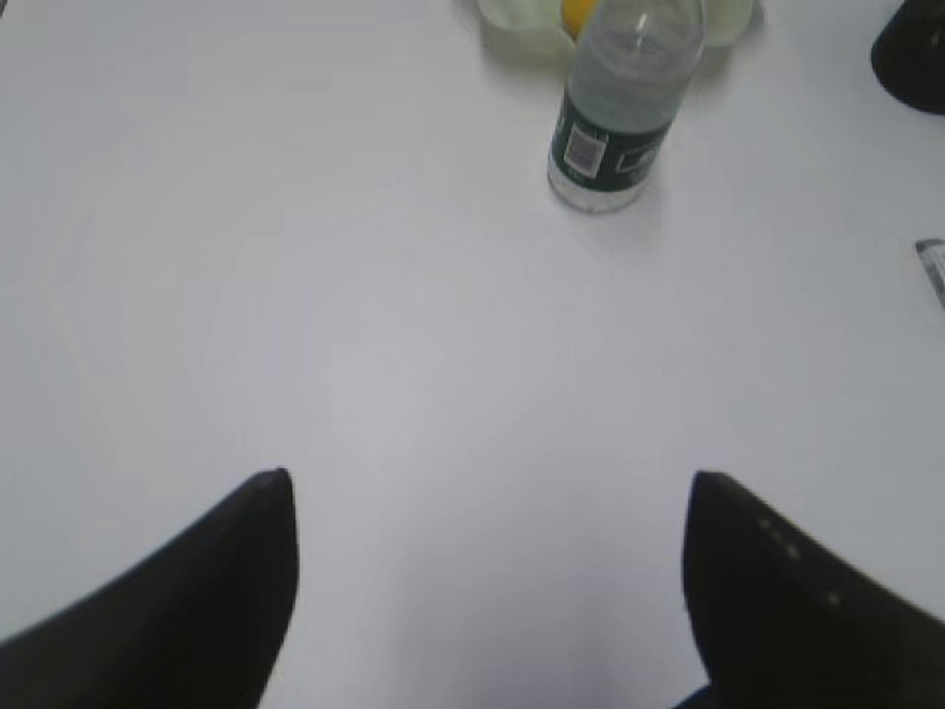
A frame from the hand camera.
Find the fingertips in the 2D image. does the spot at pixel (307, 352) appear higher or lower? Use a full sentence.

The spot at pixel (307, 352) is higher in the 2D image.

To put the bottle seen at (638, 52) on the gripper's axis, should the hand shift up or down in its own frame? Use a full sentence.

For pointing at the bottle seen at (638, 52), the required vertical shift in the tool frame is up.

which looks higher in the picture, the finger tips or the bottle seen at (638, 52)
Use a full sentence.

In the picture, the bottle seen at (638, 52) appears higher than the finger tips.

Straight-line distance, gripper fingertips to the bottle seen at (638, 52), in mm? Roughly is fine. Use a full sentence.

From the fingertips, the distance to the bottle seen at (638, 52) comes to 266 mm.

